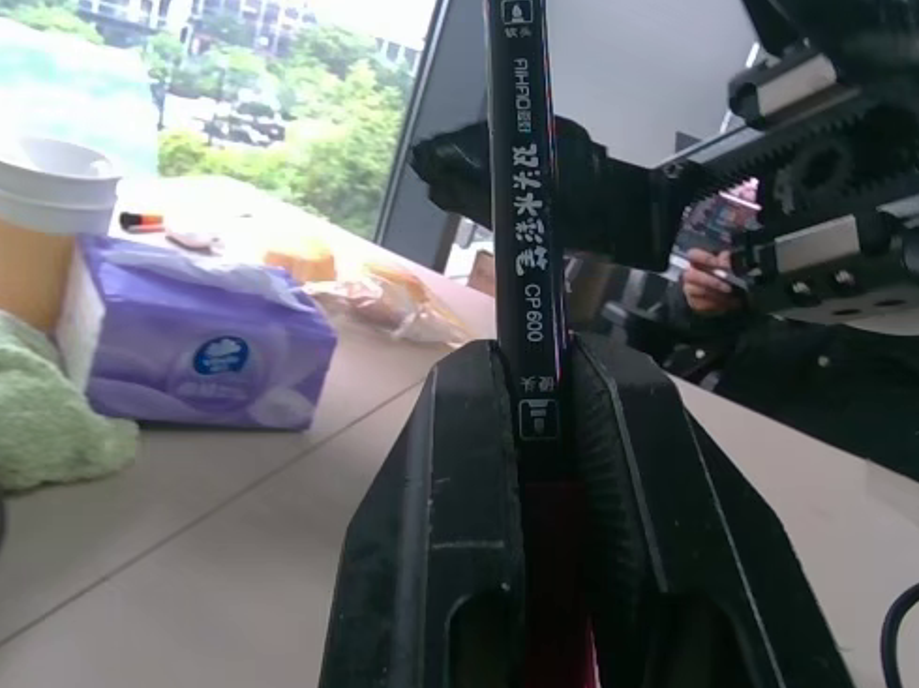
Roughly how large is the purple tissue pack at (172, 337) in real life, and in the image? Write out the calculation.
True span ≈ 13.0 cm
Opposite edges: (61, 317), (326, 367)
Span in the image = √((326 - 61)² + (367 - 317)²) = 270 px
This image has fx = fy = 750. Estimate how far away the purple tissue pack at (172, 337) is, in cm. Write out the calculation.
Distance = focal length · true span / span in the image = 750 · 13.0 / 270 = 36.1 cm
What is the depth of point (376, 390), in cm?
46.9
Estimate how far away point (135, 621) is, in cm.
25.7
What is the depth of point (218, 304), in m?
0.35
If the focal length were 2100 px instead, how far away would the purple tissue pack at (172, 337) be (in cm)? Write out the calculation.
Distance = focal length · true span / span in the image = 2100 · 13.0 / 270 = 101.1 cm
